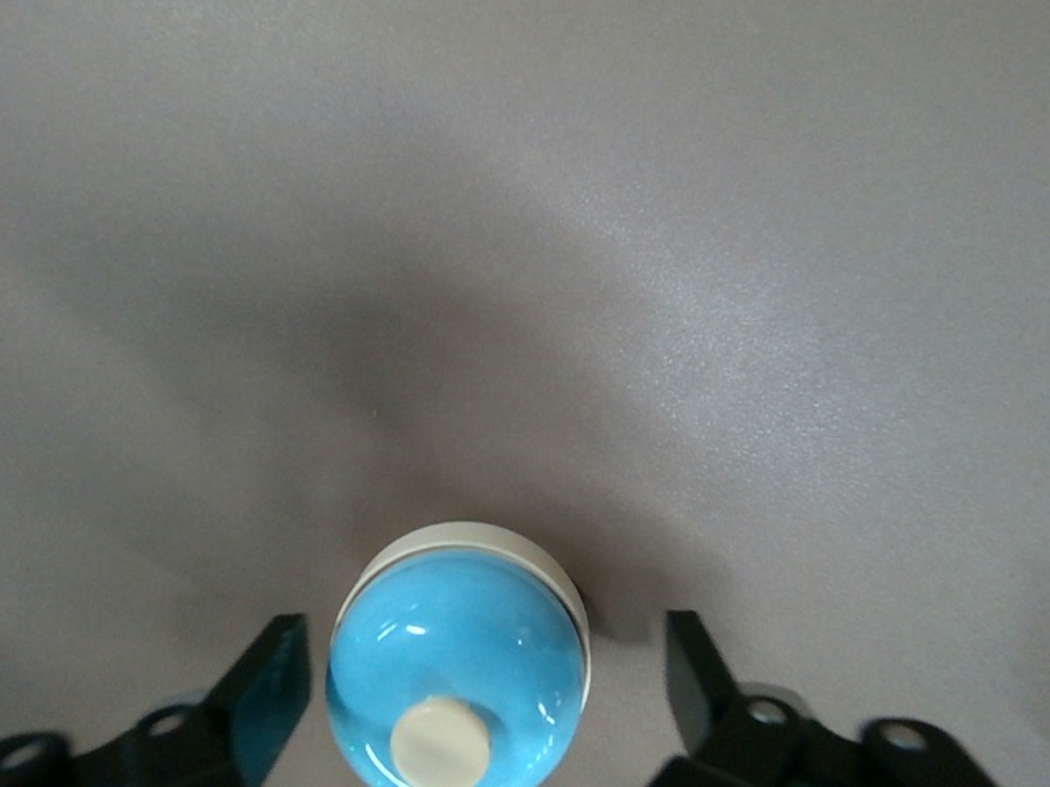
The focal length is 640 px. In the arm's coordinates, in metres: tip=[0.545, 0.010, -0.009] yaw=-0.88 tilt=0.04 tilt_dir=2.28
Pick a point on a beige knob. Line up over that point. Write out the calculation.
Beige knob: at (438, 741)
Spot straight below the gripper: (487, 626)
Gap right in the image ≈ -0.005 m
Gap up in the image ≈ -0.001 m
Image right, in the arm's axes = (cos(yaw), sin(yaw)) = (cos(-0.88), sin(-0.88)) = (0.637, -0.771)
Image up, in the arm's axes = (-sin(yaw), cos(yaw)) = (0.771, 0.637)
Move = gap right × image right + gap up × image up = -0.005 × (0.637, -0.771) + (-0.001) × (0.771, 0.637) = (-0.004, 0.003) m
Target = tip + move = (0.545, 0.010) + (-0.004, 0.003) = (0.541, 0.013) m
Distance to move = √((-0.004)² + 0.003²) = 0.005 m
Lined up already (within 0.02 m)? 0.005 < 0.02, so yes
